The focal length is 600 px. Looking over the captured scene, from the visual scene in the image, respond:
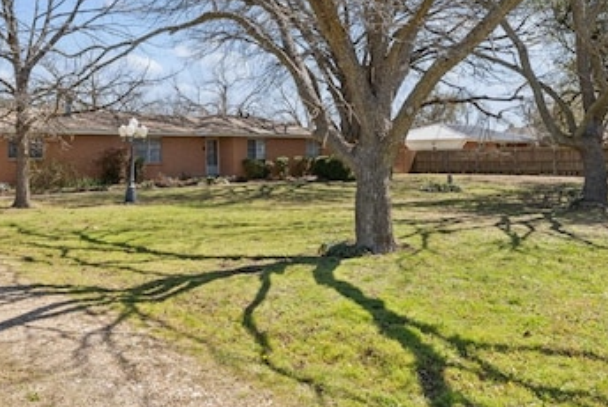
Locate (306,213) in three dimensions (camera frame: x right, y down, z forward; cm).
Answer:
(2, 19, 1346)

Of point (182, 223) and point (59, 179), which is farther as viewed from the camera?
point (59, 179)

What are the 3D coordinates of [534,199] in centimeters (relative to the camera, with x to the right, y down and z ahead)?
(575, -17, 1633)

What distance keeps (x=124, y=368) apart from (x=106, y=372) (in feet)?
0.43

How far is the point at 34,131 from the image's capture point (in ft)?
50.9

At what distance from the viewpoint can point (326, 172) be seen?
26.5 meters

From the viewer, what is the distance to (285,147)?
29.1 m

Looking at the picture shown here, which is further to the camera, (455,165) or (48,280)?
(455,165)

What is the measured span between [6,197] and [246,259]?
43.9 feet

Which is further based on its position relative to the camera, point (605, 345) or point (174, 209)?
point (174, 209)

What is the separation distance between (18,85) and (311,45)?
8686 mm

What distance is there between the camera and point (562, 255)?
790cm

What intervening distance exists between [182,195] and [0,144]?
280 inches

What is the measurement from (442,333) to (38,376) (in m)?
3.04

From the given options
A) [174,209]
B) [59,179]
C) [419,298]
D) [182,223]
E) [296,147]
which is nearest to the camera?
[419,298]

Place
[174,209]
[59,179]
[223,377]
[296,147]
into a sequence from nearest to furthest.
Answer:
1. [223,377]
2. [174,209]
3. [59,179]
4. [296,147]

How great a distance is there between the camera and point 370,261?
7.30 metres

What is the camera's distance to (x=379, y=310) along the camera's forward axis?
18.1 ft

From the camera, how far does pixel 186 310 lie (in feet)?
18.7

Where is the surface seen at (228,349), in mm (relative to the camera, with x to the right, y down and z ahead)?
(-598, 1126, 4770)

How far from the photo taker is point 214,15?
7156mm

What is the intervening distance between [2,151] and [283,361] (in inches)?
741

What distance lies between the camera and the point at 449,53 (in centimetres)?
683
